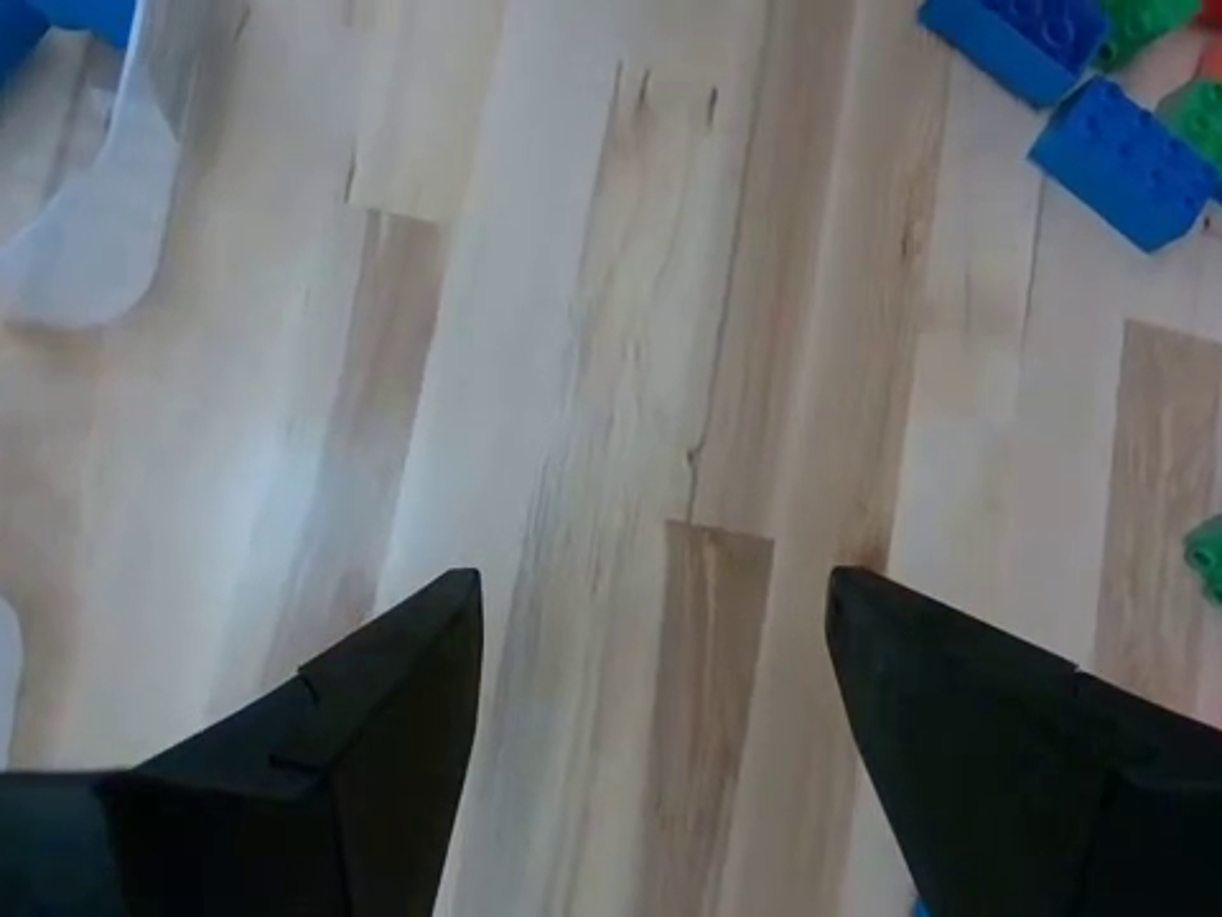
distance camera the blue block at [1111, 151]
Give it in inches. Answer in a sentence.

Along the camera's viewing axis, the blue block at [1111, 151] is 12.2 in out.

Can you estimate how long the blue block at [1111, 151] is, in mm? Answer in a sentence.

Based on the photo, the length of the blue block at [1111, 151] is estimated at 67 mm.

